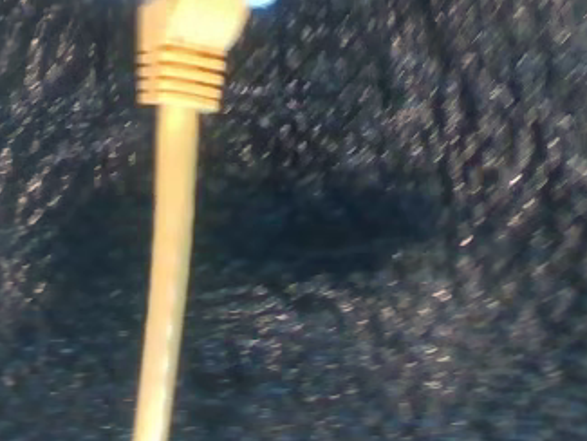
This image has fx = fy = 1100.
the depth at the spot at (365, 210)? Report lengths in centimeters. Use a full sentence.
The depth of the spot at (365, 210) is 41.4 cm.
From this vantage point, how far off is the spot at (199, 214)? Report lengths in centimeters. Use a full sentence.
The distance from the camera to the spot at (199, 214) is 40.7 cm.
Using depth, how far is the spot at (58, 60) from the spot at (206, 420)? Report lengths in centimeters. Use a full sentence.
As the crow flies, the spot at (58, 60) to the spot at (206, 420) is 14.5 cm.
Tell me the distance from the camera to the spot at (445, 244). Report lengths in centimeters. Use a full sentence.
Along the camera's viewing axis, the spot at (445, 244) is 41.5 cm out.
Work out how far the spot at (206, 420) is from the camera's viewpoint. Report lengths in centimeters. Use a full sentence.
The distance from the camera to the spot at (206, 420) is 40.1 cm.
